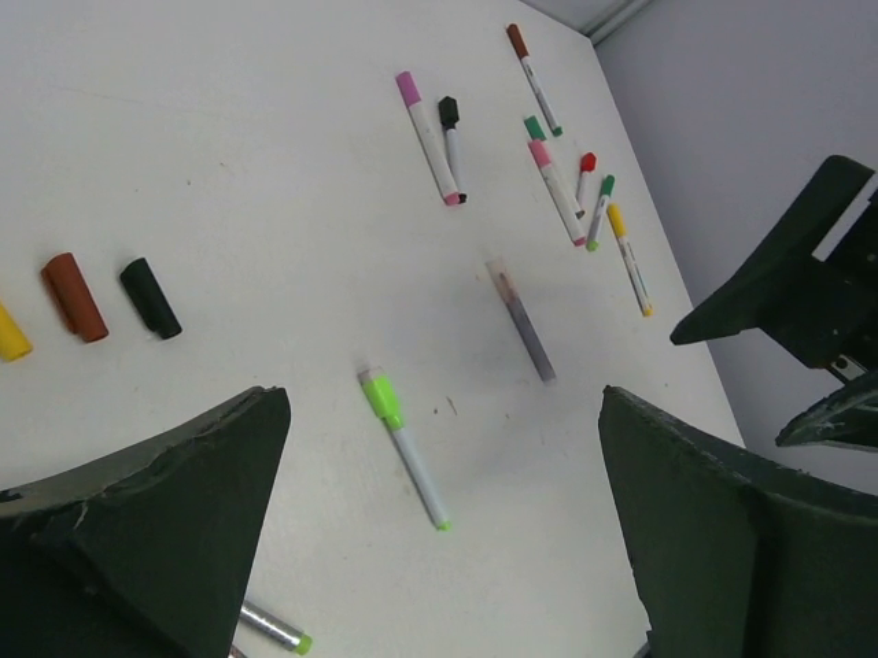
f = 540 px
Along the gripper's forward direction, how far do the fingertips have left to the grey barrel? 22.0cm.
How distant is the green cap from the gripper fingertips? 19.0cm.
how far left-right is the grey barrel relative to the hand Right 6.7cm.
